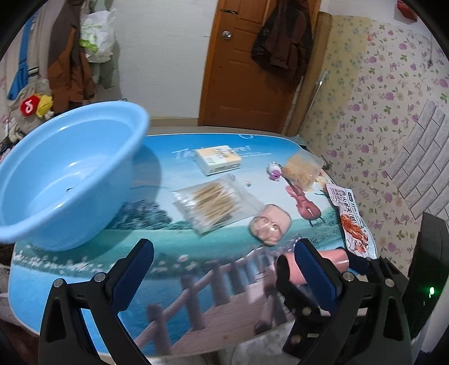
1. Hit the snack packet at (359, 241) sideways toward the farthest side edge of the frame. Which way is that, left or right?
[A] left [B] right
[A]
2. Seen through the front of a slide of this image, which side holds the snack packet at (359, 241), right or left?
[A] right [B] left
[A]
